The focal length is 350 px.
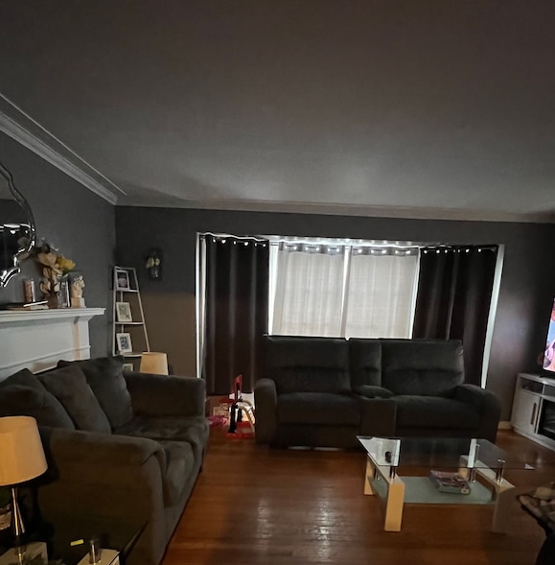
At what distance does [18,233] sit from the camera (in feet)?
7.09

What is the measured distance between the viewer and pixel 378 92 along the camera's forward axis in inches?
63.8

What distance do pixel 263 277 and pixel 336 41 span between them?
2.94 meters

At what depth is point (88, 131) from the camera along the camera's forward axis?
212 centimetres

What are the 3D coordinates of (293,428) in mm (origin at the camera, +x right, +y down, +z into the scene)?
(147, 1324, 3128)

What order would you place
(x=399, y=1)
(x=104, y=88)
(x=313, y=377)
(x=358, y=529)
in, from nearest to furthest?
(x=399, y=1) < (x=104, y=88) < (x=358, y=529) < (x=313, y=377)

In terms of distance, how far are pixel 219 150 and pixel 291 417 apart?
90.0 inches

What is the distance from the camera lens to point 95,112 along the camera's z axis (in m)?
1.88

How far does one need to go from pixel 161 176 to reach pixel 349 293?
251 centimetres

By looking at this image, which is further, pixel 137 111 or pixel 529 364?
pixel 529 364

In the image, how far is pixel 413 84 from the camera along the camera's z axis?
5.10 ft

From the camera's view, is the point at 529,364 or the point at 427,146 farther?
the point at 529,364

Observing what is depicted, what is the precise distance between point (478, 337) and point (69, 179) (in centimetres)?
449

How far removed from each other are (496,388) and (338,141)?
3.54 metres

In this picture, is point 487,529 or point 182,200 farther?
point 182,200

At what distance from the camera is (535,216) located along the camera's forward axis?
394 centimetres

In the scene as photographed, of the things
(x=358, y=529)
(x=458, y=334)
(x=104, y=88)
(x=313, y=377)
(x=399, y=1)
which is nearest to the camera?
(x=399, y=1)

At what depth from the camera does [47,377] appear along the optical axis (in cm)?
198

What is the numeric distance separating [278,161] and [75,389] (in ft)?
6.60

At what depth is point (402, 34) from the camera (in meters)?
1.26

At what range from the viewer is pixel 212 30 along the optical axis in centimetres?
126

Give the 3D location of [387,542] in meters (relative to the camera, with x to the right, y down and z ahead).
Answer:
(0.65, 1.54, 2.04)

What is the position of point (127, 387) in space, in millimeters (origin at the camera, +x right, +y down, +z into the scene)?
(-1174, 821, 2683)
